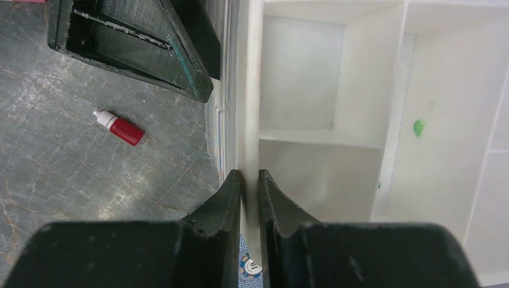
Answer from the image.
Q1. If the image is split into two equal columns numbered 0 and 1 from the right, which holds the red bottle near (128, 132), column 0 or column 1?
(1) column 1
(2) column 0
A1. 1

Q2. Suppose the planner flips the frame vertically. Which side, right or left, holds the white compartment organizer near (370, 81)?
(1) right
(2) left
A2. 1

